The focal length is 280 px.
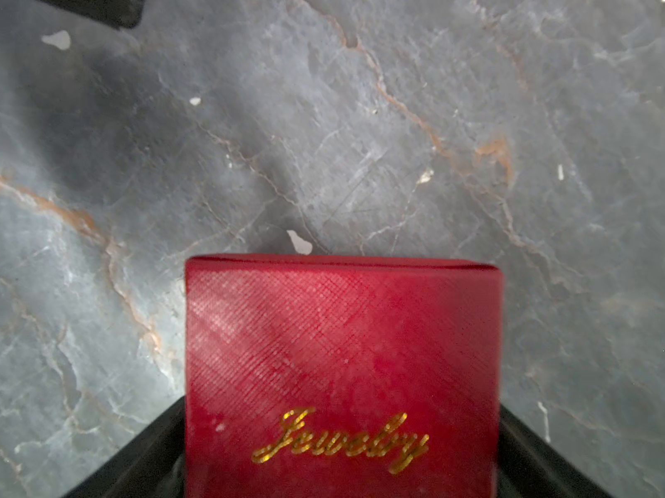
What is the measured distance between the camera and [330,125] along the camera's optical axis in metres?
0.107

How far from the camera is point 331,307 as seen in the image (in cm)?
7.1

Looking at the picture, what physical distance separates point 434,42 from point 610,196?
0.089 m

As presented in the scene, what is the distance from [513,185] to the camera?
0.354ft

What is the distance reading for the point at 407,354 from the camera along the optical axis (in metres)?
0.072

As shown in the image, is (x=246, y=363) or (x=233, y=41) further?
(x=233, y=41)

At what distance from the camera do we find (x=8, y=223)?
0.107m

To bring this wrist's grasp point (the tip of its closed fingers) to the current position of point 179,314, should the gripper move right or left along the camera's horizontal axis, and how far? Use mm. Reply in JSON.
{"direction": "left", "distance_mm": 60}

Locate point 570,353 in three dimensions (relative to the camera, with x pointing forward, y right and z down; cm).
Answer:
(10.9, 9.4, 3.8)

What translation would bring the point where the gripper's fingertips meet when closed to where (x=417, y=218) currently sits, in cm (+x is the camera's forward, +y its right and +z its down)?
(1.2, 3.2, -6.2)

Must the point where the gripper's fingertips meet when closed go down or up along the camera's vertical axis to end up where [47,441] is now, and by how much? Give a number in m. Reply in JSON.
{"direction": "down", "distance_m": 0.019}

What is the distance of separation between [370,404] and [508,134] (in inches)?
4.11

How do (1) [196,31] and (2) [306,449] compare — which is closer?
(2) [306,449]

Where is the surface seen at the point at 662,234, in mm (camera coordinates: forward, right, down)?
(108, 130, -5)

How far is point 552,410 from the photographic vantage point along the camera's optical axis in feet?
0.358

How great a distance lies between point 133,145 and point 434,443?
0.137 meters

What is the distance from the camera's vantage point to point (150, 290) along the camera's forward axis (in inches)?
4.23

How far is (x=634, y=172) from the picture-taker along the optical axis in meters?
0.108

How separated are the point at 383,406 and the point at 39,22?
0.574ft

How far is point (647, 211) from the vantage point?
0.355 ft

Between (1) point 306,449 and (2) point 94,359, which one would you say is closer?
(1) point 306,449

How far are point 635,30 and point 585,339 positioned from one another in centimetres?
11.4

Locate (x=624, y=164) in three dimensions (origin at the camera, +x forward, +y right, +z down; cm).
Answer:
(10.8, 11.4, -3.1)

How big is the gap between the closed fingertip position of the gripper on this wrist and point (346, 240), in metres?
0.055

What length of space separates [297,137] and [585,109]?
0.113 metres
